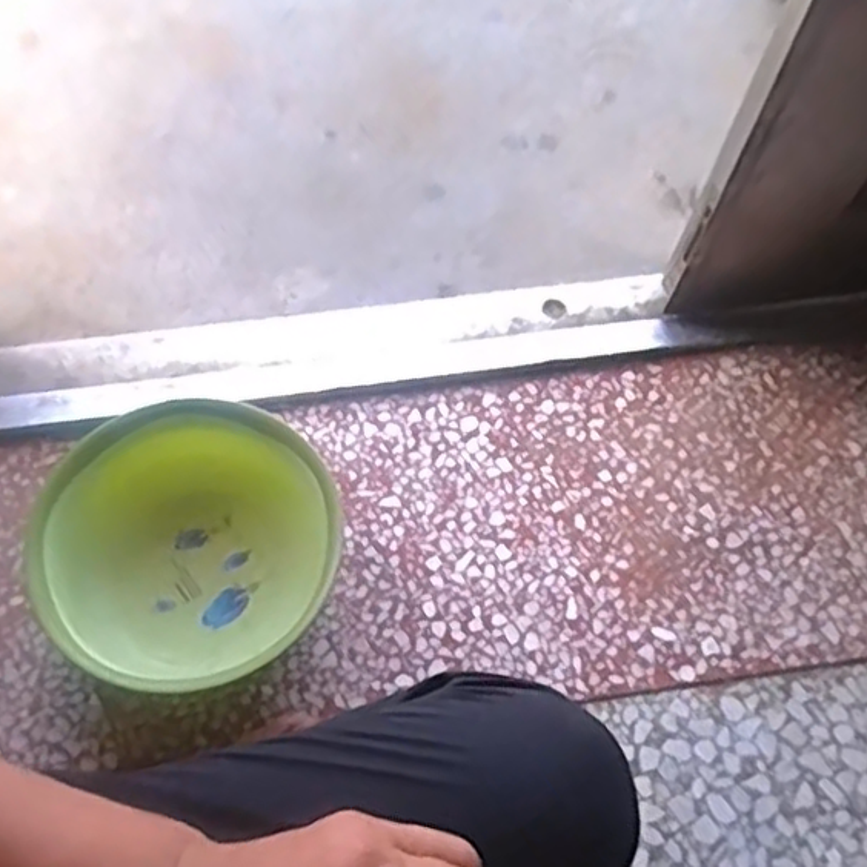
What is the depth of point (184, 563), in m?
0.773
